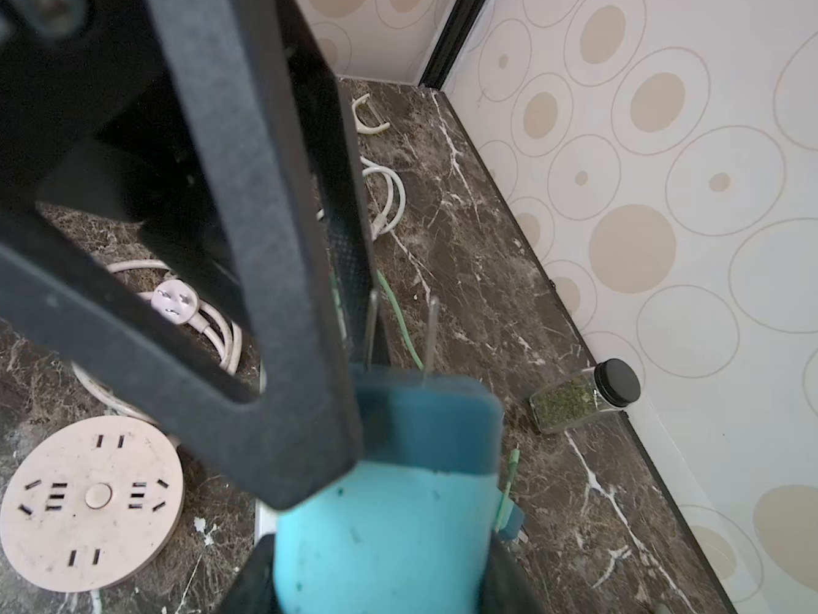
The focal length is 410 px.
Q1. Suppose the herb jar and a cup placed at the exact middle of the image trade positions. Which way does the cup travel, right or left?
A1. right

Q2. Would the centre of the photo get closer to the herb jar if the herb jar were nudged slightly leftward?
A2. yes

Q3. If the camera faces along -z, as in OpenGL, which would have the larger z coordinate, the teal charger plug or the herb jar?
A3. the teal charger plug

